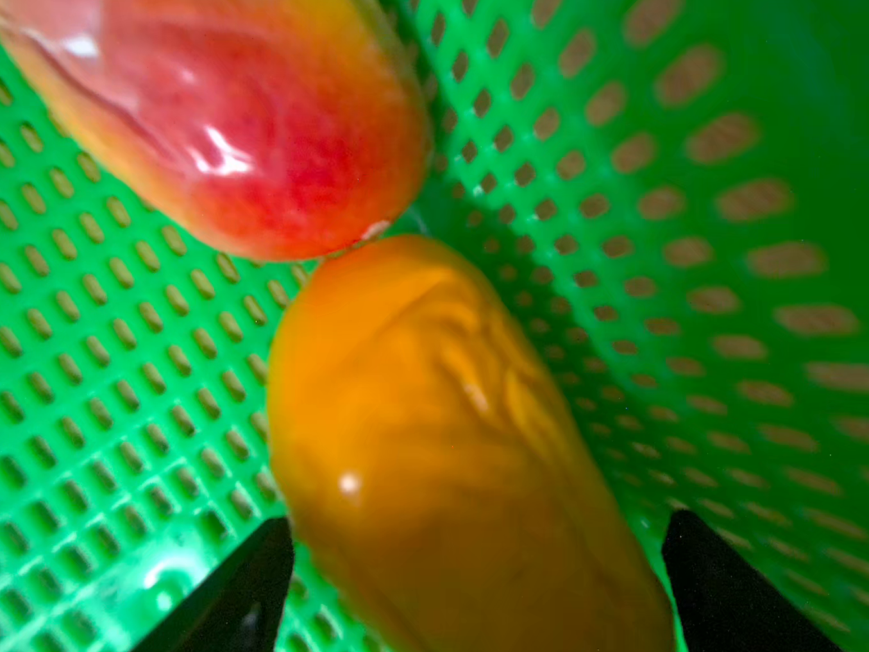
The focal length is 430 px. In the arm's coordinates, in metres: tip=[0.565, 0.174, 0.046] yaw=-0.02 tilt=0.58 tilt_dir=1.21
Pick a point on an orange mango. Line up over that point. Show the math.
Orange mango: pixel (445, 417)
Spot straight below the gripper: (471, 538)
Error right in the image: about -0.009 m
Error up in the image: about 0.028 m
Image right, in the arm's axes = (cos(yaw), sin(yaw)) = (cos(-0.02), sin(-0.02)) = (1.000, -0.020)
Image up, in the arm's axes = (-sin(yaw), cos(yaw)) = (0.020, 1.000)
Move = error right * image right + error up * image up = -0.009 * (1.000, -0.020) + 0.028 * (0.020, 1.000) = (-0.008, 0.028) m
Goal = tip + move = (0.565, 0.174) + (-0.008, 0.028) = (0.557, 0.202) m
Length of the move = sqrt((-0.008)^2 + 0.028^2) = 0.029 m
Lined up to begin with (within 0.02 m)? 0.029 >= 0.02, so no
